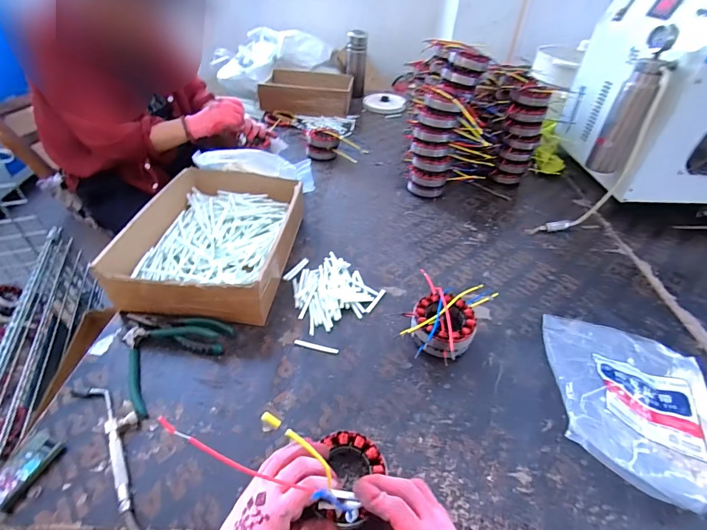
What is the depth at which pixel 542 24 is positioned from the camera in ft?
4.019

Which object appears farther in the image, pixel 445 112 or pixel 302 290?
pixel 445 112

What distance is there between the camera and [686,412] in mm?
439

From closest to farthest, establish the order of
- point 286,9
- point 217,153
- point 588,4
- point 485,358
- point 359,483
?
point 359,483
point 485,358
point 217,153
point 588,4
point 286,9

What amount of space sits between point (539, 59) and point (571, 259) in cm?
80.3

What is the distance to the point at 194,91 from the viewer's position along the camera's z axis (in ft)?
3.430

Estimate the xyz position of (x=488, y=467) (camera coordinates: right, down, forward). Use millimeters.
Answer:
(156, 234, 405)

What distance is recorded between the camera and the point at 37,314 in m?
0.835

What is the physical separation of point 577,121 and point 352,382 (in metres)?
0.911

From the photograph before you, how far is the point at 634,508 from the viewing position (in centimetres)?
37.9

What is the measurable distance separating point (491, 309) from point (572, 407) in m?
0.204

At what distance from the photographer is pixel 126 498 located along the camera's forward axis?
1.172 feet

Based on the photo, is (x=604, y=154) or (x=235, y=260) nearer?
(x=235, y=260)

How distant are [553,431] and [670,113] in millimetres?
652

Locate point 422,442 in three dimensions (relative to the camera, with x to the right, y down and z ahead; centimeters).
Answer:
(8.3, 21.4, 42.2)

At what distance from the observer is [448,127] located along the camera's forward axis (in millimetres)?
766

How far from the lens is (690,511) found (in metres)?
0.376

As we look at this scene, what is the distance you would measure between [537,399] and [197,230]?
618mm

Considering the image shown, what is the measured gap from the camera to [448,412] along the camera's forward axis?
0.452 m

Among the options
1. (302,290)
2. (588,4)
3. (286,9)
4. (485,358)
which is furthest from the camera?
(286,9)

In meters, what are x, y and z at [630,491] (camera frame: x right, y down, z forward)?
(0.307, 0.251, 0.389)

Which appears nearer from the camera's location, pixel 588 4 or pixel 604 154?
pixel 604 154

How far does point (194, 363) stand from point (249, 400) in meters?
0.102
